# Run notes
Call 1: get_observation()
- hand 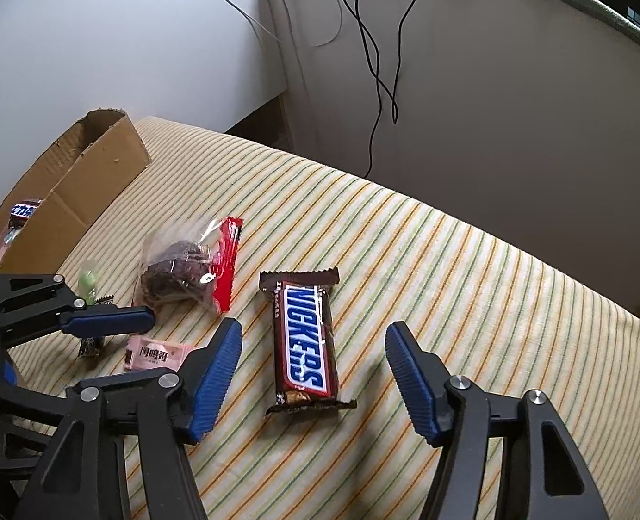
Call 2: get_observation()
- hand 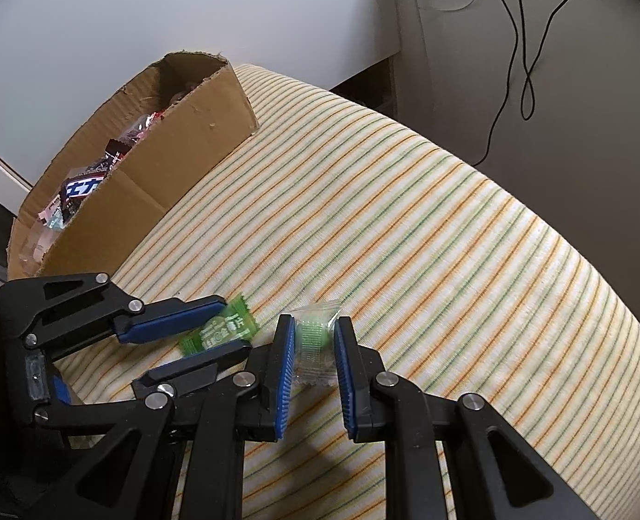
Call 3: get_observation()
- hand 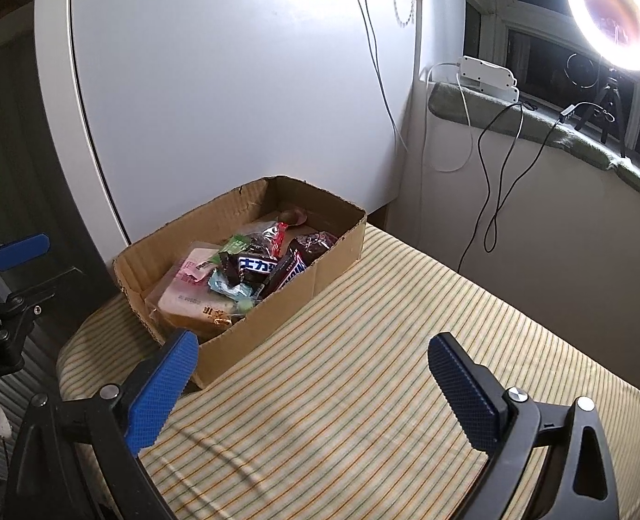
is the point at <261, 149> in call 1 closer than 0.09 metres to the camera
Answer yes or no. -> No.
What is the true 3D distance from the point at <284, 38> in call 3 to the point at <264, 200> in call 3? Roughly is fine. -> 0.24 metres.
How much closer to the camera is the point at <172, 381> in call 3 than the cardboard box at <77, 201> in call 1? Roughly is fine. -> 0.10 metres.
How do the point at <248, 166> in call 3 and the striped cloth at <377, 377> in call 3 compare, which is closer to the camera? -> The striped cloth at <377, 377> in call 3.
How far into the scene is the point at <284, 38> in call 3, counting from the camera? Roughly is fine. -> 0.29 metres.
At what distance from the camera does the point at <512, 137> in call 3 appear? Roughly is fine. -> 0.43 metres.
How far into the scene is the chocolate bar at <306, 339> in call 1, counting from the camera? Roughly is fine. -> 0.12 metres.
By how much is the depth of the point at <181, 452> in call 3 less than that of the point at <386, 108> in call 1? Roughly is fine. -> 0.28 metres.
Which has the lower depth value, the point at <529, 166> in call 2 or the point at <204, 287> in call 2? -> The point at <204, 287> in call 2.
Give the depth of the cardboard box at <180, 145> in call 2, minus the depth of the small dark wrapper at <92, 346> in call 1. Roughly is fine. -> 0.03 metres.
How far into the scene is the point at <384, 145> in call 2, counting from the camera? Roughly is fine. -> 0.17 metres.
